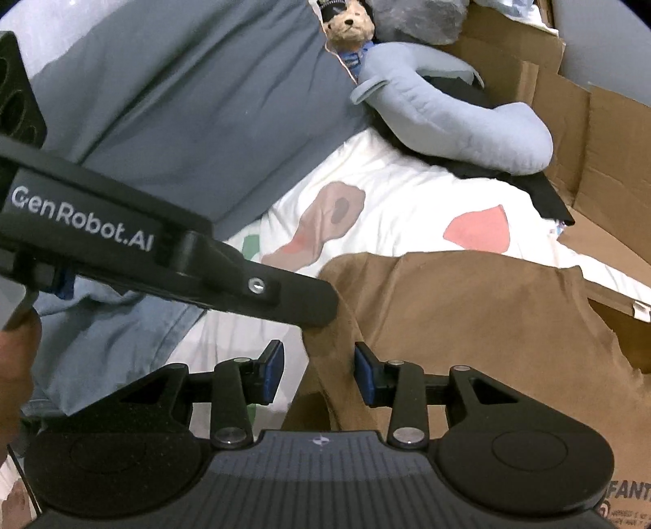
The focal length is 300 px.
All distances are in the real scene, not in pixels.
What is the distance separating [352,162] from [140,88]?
302 mm

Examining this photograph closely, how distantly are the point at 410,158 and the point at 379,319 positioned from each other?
0.259 metres

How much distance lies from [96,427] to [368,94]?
0.404 m

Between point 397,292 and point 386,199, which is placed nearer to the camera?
point 397,292

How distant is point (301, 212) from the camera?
37.8 cm

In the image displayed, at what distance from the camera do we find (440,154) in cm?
34.1

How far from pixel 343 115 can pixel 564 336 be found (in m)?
0.374

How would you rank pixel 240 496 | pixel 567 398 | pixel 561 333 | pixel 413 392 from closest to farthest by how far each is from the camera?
pixel 240 496
pixel 413 392
pixel 567 398
pixel 561 333

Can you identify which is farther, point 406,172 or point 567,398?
point 406,172

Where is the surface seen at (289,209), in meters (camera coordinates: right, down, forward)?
(-0.043, -0.085, 0.389)

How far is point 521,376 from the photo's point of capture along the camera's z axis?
0.192 metres

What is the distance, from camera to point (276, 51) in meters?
0.326

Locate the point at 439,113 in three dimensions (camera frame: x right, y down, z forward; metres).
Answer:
(0.138, -0.189, 0.301)

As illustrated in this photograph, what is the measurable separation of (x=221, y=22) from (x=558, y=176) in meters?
0.579

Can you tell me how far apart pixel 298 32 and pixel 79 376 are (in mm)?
527

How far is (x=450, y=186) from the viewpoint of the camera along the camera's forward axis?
311mm

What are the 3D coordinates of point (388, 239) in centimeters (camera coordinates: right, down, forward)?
(6.8, -3.6, 30.3)

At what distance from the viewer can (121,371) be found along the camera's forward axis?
0.828ft

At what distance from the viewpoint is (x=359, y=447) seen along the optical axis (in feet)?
0.169

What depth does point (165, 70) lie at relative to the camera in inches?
10.91

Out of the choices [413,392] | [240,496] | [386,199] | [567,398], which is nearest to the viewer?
[240,496]

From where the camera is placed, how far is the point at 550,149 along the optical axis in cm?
31.3

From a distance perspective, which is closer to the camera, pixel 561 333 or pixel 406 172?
pixel 561 333
